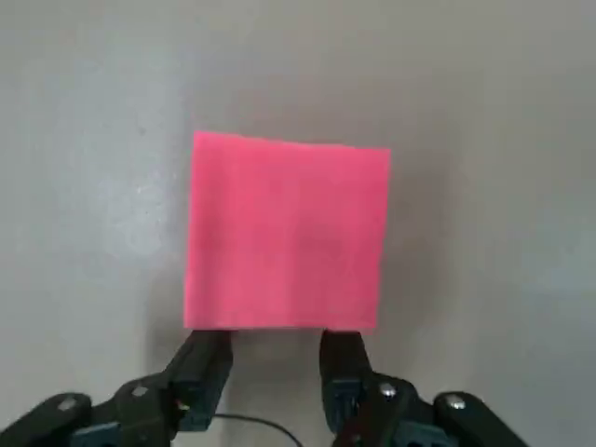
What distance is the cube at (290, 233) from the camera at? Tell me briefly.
Roughly 4.4in from the viewpoint.
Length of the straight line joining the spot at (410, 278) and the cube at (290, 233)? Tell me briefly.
Roughly 3.6in in a straight line.
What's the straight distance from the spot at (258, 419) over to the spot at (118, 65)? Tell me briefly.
Roughly 6.7in.
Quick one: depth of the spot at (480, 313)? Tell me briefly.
The depth is 7.4in.
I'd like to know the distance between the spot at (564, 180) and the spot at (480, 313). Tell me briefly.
The distance is about 3.3in.
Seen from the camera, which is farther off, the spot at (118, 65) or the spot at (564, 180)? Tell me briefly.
That would be the spot at (564, 180).
